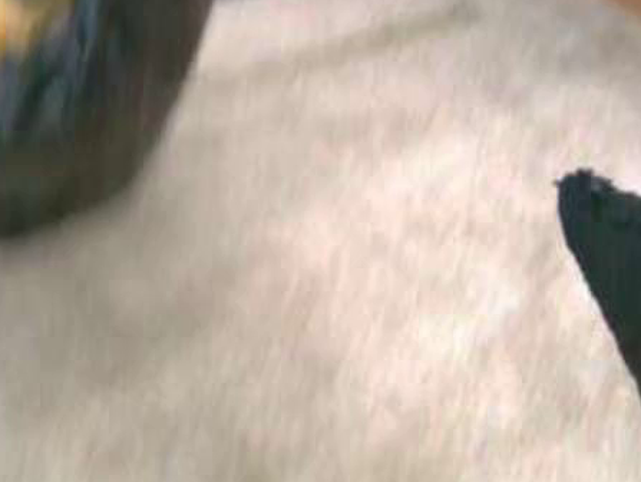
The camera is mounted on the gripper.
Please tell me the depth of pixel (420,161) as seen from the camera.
Around 74.4 centimeters
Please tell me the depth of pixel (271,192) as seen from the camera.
Around 67.5 centimeters
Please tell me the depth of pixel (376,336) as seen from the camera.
Around 58.8 centimeters
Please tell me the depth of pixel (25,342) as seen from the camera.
Around 52.1 centimeters
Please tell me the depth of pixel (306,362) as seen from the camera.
Around 55.9 centimeters
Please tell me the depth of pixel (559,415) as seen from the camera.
Around 57.0 centimeters
